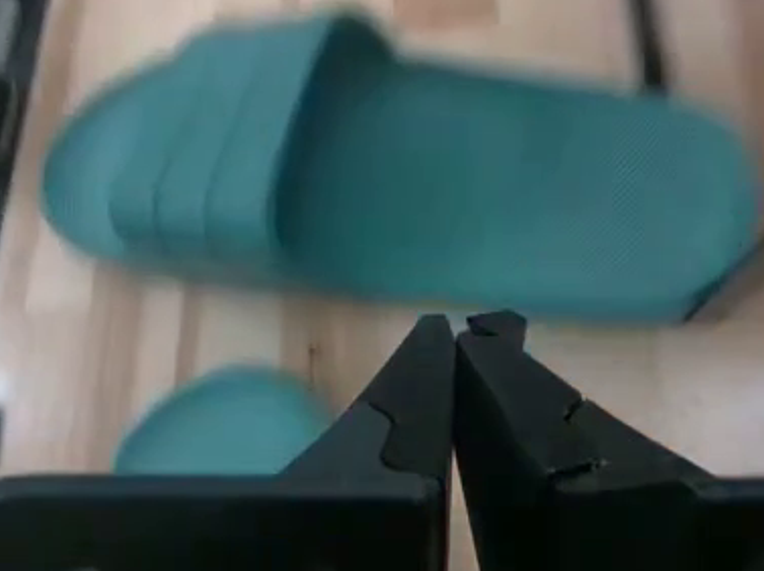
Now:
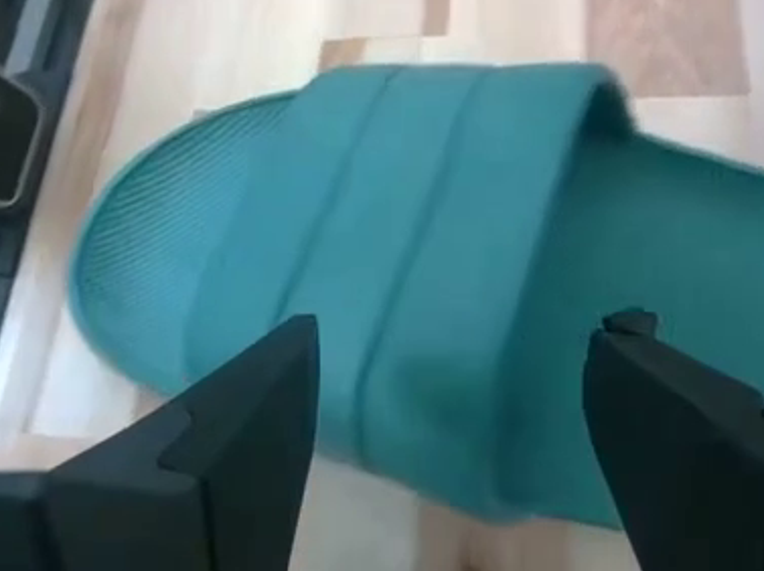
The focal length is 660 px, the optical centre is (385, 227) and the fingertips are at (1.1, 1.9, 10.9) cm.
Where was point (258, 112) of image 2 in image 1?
[154, 76]
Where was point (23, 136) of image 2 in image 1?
[1, 105]
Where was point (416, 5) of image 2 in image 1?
out of view
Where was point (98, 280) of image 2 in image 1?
[60, 193]
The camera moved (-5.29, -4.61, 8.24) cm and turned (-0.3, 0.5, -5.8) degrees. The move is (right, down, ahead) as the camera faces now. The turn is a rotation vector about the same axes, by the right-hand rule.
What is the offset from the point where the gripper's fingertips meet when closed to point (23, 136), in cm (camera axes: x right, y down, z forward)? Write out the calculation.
Match in image 1: (1, 105)
Lens distortion: small
Corrected for the turn = (1, 105) rotated by (0.3, -0.5, 5.8) degrees = (7, 62)
Disparity in y = 62 - 136 = -74 px
Pixels from centre = 62 - 227 = -165 px
Depth = (focal length × move down - pixels from centre × move ahead) / disparity = (660 × (-4.61) - (-165) × 8.24) / (-74) = (-3042.6 - (-1359.6)) / (-74) = -1683 / (-74) = 22.7 cm
Right of the camera ≈ -12.6 cm
Down from the camera ≈ -3.1 cm
From the fingertips = (right, down, depth) - fingertips = (-12.6, -3.1, 22.7) - (1.1, 1.9, 10.9) = (-13.7, -5.0, 11.8) cm
Is that point where the fingertips would close? no
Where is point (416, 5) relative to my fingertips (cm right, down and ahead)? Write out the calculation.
Match in image 1: out of view, so can't triangulate
Depth by eye ≈ 22.7 cm
Right of the camera = (x - centre x) × depth / focal length = (416 - 385) × 22.7 / 660 = 1.1 cm
Down from the camera = (y - centre y) × depth / focal length = (5 - 227) × 22.7 / 660 = -7.6 cm
From the fingertips = (right, down, depth) - fingertips = (1.1, -7.6, 22.7) - (1.1, 1.9, 10.9) = (0.0, -9.5, 11.8) cm
Is that point where the fingertips would close? no
